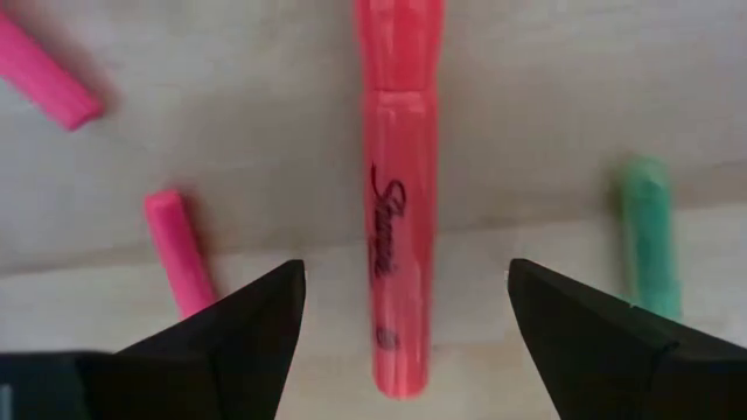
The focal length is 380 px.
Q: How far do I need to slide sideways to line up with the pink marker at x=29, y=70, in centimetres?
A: left 8.5
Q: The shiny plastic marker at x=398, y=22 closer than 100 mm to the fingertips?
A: Yep
